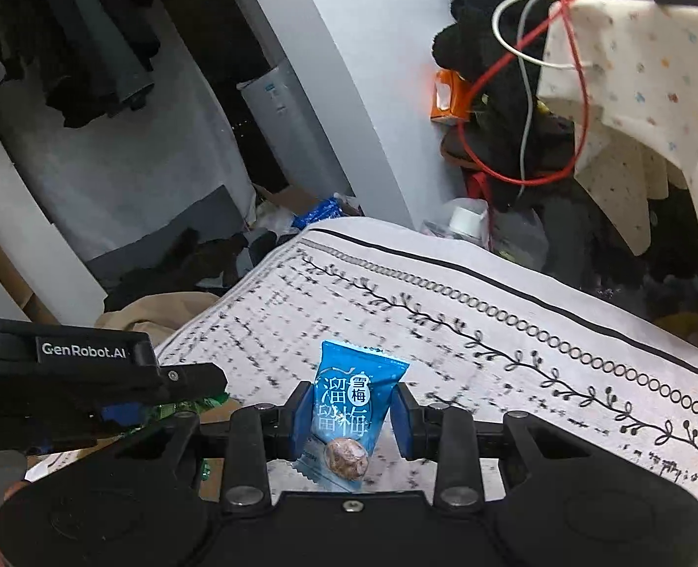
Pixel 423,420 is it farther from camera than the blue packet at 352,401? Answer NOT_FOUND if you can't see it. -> No
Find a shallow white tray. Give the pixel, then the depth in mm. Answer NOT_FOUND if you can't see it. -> NOT_FOUND
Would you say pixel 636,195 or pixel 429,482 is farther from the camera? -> Pixel 636,195
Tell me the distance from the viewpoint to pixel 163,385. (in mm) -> Roughly 127 mm
